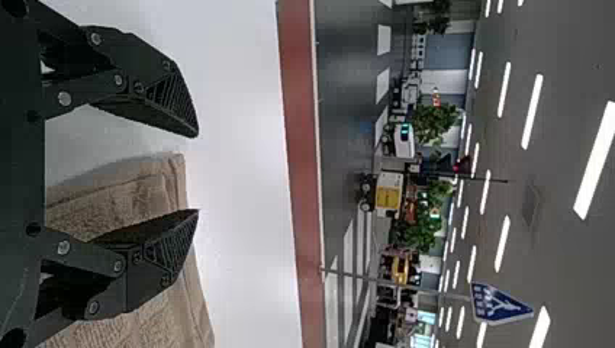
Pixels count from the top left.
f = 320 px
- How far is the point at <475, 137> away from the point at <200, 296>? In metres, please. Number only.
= 11.69
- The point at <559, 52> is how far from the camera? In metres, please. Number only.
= 4.47
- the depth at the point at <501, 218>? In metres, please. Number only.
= 6.53
